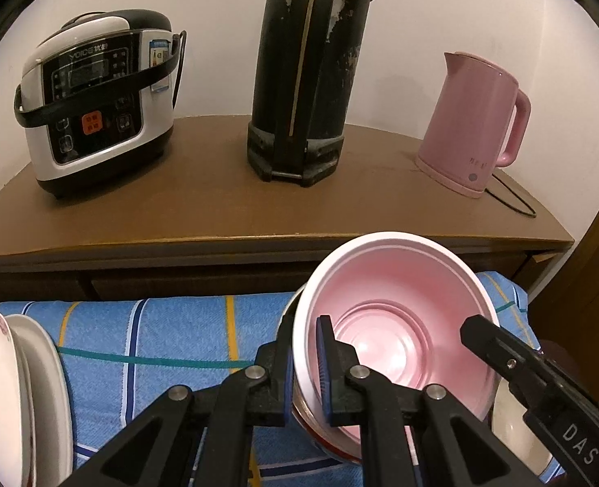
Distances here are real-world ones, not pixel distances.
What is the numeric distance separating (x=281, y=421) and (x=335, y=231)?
0.164 meters

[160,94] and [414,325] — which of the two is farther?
[160,94]

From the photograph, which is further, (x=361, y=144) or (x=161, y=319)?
(x=361, y=144)

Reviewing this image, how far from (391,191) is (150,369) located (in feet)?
1.000

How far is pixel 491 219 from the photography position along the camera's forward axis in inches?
11.69

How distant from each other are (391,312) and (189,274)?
164 mm

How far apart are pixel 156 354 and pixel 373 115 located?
0.611 metres

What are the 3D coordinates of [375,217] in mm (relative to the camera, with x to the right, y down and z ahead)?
(74, -26, 234)

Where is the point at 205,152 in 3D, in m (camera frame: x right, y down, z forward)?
(-0.123, -0.121, 0.299)

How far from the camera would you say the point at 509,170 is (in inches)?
25.17

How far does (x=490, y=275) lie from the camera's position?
0.890 ft

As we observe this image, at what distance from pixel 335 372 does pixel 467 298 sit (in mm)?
99

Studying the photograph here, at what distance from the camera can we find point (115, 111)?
0.168 m

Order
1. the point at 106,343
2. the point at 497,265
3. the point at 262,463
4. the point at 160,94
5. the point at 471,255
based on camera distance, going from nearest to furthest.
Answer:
the point at 262,463
the point at 106,343
the point at 160,94
the point at 471,255
the point at 497,265

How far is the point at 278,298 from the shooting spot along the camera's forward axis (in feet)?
0.669

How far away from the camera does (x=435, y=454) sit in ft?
0.130

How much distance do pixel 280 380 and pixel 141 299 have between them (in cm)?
17.4

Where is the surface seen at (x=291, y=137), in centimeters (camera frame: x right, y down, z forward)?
(-0.7, -10.0, 22.1)

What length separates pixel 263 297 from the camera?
204 millimetres

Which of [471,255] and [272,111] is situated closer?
[272,111]

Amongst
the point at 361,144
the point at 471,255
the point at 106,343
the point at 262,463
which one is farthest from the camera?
the point at 361,144

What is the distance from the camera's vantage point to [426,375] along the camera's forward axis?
132 mm

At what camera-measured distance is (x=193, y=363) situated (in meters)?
0.147
